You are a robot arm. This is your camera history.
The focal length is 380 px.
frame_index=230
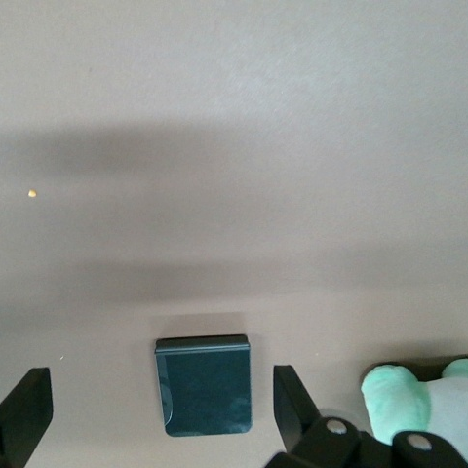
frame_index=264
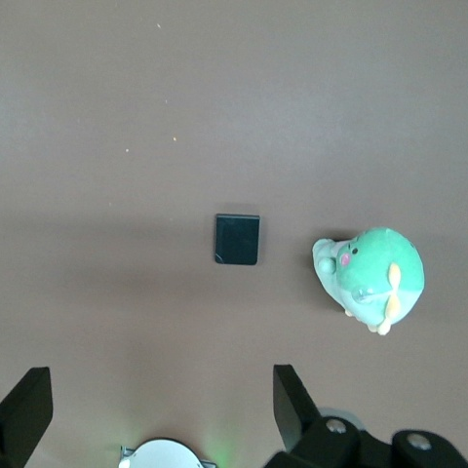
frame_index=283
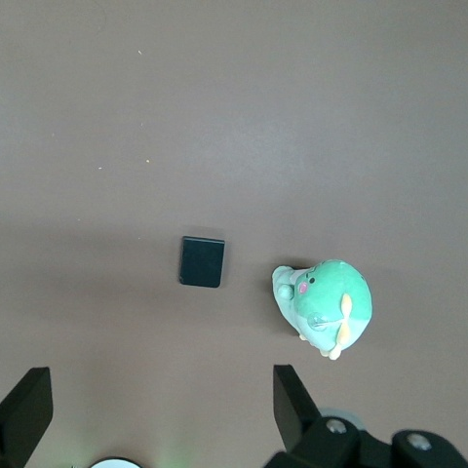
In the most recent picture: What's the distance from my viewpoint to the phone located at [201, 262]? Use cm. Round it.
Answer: ~65 cm
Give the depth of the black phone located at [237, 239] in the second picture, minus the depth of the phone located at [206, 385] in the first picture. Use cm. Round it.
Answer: 34 cm
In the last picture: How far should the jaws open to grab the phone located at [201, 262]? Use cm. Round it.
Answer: ~7 cm
